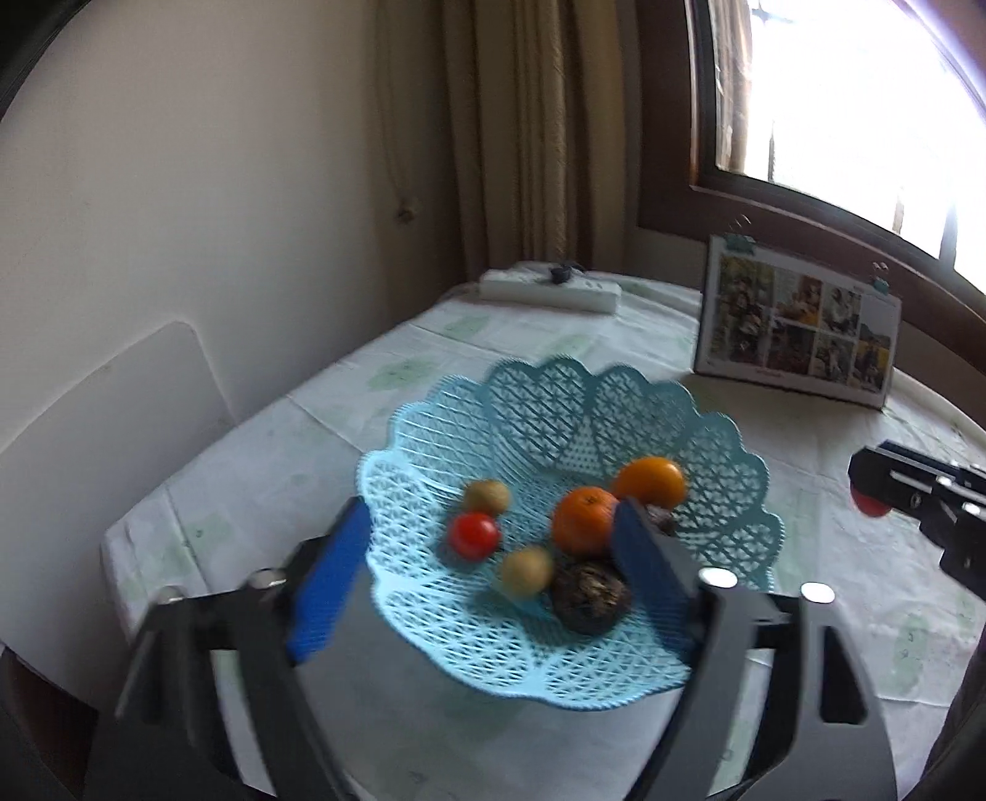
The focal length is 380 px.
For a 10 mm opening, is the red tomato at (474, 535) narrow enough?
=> No
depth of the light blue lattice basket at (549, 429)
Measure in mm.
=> 258 mm
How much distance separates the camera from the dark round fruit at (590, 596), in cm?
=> 15.1 cm
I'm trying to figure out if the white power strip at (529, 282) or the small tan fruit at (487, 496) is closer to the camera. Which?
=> The small tan fruit
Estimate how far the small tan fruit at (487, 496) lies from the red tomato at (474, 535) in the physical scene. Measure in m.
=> 0.026 m
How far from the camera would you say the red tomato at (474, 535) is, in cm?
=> 18.8 cm
